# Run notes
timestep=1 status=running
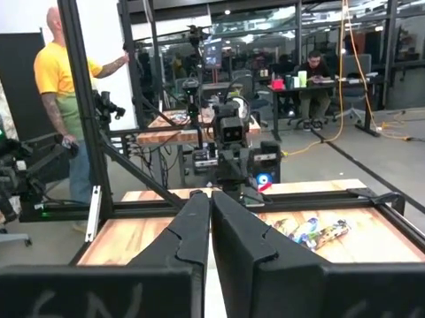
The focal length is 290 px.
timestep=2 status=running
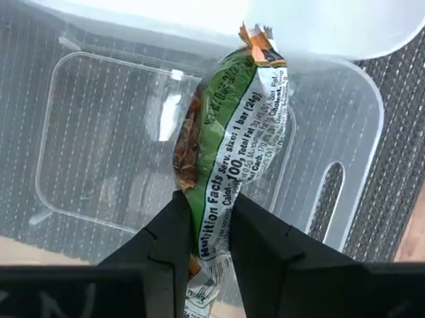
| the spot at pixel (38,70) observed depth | 0.20 meters |
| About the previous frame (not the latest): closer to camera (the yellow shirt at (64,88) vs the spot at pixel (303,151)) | the yellow shirt at (64,88) |
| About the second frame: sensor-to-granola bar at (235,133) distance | 0.09 meters |
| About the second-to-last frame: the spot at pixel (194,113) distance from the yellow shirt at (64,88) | 0.83 meters |
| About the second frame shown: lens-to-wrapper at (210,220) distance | 0.09 meters |
